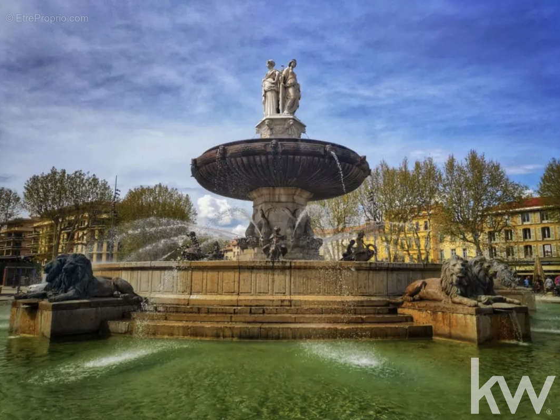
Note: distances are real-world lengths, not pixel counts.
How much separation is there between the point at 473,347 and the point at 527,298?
753 cm

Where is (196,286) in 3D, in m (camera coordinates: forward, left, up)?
(8.97, 1.79, -1.63)

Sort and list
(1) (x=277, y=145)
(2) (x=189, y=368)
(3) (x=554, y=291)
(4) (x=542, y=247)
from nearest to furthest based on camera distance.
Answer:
(2) (x=189, y=368), (1) (x=277, y=145), (3) (x=554, y=291), (4) (x=542, y=247)

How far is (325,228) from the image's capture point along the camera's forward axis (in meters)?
33.2

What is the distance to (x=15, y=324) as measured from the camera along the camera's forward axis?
7897 millimetres

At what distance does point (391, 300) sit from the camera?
872 cm

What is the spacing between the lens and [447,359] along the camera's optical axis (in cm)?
582

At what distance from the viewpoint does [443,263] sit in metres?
8.43

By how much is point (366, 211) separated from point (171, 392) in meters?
27.5

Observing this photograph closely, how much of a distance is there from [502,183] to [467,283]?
24.4 m

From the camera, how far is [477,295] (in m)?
7.96

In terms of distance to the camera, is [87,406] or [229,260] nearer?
[87,406]

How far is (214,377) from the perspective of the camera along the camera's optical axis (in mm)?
4866

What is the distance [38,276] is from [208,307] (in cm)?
4622

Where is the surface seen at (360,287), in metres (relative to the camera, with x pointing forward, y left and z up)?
(9.11, -1.75, -1.68)

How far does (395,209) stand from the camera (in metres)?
29.6

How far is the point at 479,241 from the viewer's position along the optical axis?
2971 cm

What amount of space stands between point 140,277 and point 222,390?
19.7 feet

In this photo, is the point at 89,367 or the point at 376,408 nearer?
the point at 376,408

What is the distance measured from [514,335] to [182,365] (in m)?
5.54

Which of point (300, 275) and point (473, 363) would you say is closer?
point (473, 363)

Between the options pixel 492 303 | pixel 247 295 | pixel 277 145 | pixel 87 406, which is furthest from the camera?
pixel 277 145

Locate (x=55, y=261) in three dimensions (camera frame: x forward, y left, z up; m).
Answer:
(8.20, 4.40, -1.00)
